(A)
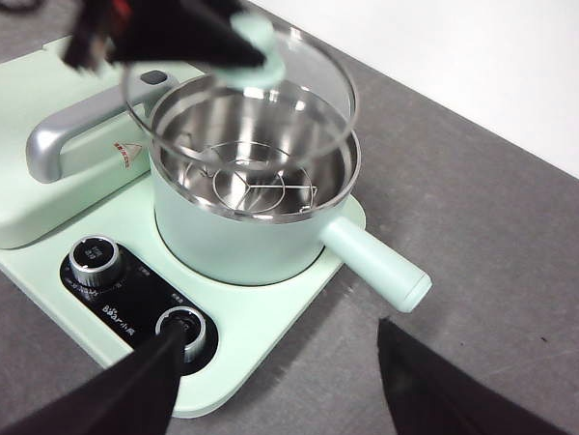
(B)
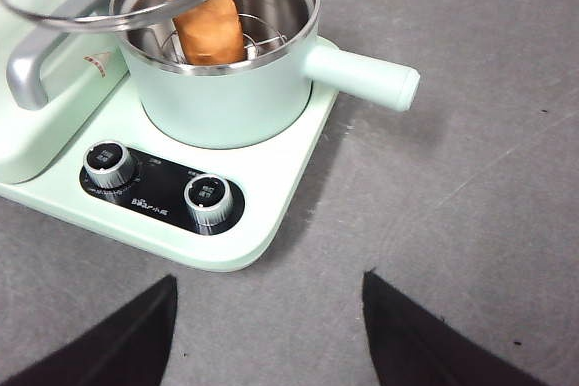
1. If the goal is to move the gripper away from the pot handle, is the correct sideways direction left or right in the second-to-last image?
Left.
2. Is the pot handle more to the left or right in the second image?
Right.
